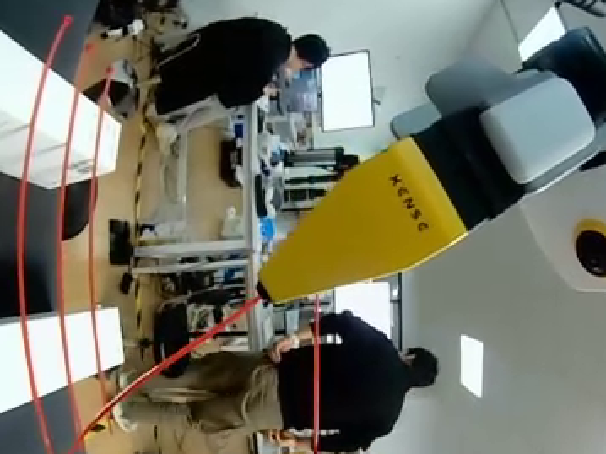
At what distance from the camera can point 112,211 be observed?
5.601ft

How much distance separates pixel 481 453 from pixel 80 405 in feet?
11.16

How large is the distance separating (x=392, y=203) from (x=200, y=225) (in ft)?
10.62

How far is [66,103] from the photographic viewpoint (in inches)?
10.50

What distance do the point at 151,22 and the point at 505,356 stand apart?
3.75 metres

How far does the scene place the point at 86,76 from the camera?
1460 millimetres

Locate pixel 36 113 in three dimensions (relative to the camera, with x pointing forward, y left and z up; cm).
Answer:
(22.6, 21.9, 10.8)

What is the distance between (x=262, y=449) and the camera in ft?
12.66

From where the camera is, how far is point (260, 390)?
1407 mm

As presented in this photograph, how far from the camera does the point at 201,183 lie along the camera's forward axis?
3257 mm

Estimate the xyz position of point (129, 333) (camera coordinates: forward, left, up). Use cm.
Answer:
(175.5, 98.0, -55.0)

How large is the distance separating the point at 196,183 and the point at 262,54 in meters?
1.82

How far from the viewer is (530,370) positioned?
2098mm

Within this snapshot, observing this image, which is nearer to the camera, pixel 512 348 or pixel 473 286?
pixel 512 348

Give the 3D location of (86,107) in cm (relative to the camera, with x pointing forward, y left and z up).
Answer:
(30.0, 21.5, 13.3)

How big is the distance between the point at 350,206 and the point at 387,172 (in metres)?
0.01

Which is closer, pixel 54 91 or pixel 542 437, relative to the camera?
pixel 54 91

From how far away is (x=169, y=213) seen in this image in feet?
7.79

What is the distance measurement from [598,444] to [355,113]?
2.56 m

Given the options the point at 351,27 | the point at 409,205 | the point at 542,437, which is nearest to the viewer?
the point at 409,205

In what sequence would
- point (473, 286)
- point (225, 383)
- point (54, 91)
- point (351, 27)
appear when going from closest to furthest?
point (54, 91) < point (225, 383) < point (351, 27) < point (473, 286)

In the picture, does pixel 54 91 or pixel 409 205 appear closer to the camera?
pixel 409 205

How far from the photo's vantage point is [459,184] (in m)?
0.08
